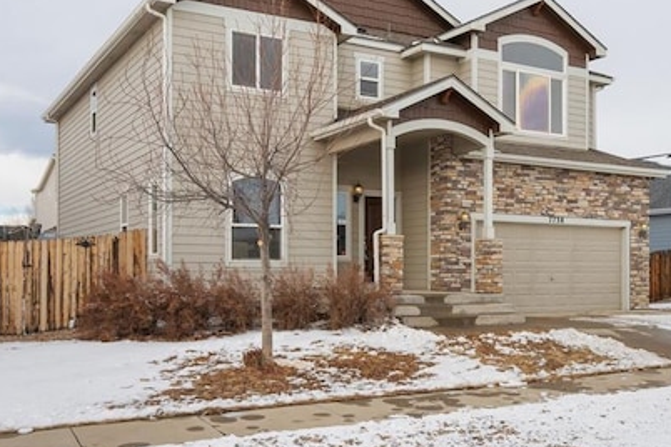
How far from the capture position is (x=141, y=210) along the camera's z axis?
1521 cm

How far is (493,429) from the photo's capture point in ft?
22.9

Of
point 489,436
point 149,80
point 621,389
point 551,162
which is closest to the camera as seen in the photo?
point 489,436

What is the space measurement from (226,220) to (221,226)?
21cm

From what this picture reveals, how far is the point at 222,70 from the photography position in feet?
41.5

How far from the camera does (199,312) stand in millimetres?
11436

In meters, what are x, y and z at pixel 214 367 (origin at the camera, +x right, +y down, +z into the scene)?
(-1.49, 1.77, 9.37)

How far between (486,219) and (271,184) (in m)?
7.04

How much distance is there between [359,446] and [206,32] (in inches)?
376

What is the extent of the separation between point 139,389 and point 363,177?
8.84m

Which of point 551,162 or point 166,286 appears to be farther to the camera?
point 551,162

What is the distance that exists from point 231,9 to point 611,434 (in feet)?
34.1

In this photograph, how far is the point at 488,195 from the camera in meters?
15.0

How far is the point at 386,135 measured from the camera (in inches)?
532

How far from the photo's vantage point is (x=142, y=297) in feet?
37.2

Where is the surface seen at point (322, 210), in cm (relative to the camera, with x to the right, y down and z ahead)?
(-24, -26, 1493)

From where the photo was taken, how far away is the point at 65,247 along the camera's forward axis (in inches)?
514

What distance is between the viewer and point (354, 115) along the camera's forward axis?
1405 centimetres

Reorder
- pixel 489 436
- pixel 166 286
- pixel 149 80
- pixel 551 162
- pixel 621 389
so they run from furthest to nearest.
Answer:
pixel 551 162 > pixel 149 80 > pixel 166 286 > pixel 621 389 > pixel 489 436

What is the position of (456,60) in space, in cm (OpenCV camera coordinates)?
(282, -379, 1704)

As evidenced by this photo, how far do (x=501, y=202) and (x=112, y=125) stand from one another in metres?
8.86

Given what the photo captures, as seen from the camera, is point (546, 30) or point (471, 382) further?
point (546, 30)

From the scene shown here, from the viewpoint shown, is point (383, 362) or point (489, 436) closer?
point (489, 436)
